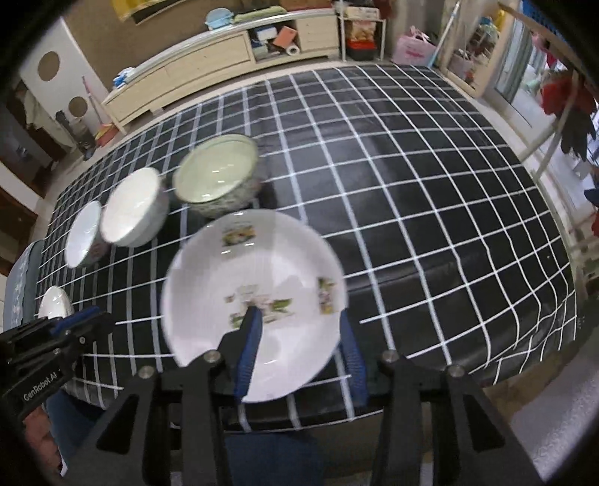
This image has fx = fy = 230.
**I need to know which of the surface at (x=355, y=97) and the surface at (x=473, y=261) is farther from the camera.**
the surface at (x=355, y=97)

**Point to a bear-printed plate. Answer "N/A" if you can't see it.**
(x=255, y=299)

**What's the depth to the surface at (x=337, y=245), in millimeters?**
239 mm

